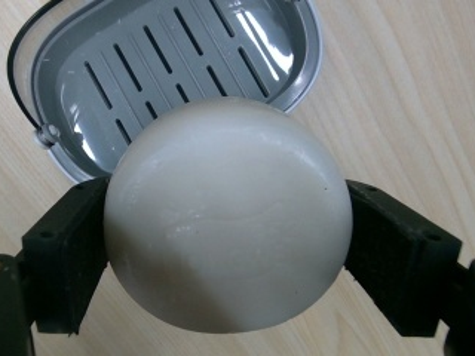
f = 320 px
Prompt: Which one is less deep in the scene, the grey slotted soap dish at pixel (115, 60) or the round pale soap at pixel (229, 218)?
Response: round pale soap

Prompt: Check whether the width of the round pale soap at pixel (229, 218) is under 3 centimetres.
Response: Nope.

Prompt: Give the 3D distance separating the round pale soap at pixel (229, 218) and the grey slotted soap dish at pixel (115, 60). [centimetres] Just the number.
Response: 12.7

